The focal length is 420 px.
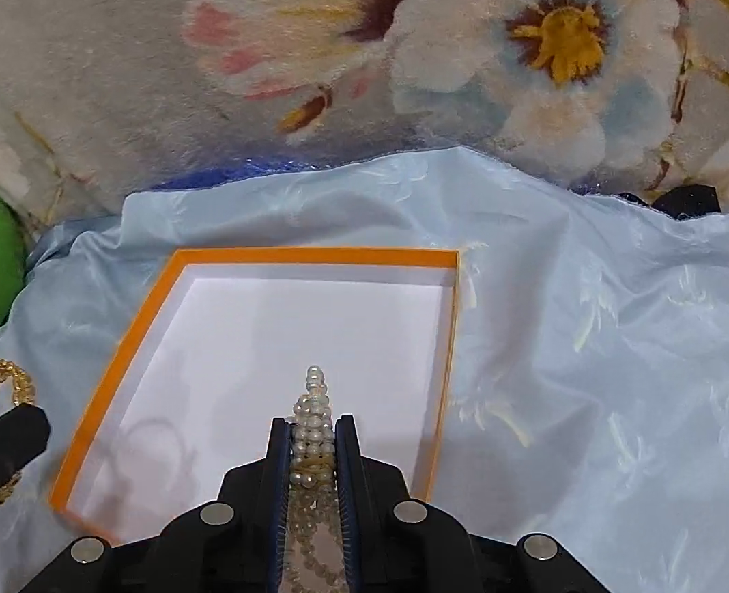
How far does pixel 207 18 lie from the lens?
235 mm

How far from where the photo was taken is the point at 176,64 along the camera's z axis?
27.0 centimetres

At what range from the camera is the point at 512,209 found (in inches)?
10.37

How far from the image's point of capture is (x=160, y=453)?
221 millimetres

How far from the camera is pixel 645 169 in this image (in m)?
0.29

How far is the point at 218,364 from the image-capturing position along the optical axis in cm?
25.9

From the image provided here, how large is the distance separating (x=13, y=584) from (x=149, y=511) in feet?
0.41

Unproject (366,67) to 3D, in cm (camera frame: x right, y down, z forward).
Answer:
(0.6, -16.0, 26.6)

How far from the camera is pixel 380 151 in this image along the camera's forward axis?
12.77 inches

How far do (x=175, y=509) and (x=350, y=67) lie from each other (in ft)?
1.00

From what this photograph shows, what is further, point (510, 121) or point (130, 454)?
point (510, 121)

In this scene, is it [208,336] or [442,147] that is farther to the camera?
[442,147]

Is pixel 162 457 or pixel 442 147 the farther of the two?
pixel 442 147

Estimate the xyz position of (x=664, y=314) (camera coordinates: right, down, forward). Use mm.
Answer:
(193, 7, 221)

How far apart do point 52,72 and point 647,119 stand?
48.9 centimetres

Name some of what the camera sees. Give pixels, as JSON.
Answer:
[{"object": "pearl bracelet", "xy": [312, 450]}]

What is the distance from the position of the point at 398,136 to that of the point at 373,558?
30.2 centimetres

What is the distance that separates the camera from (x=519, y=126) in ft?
0.91
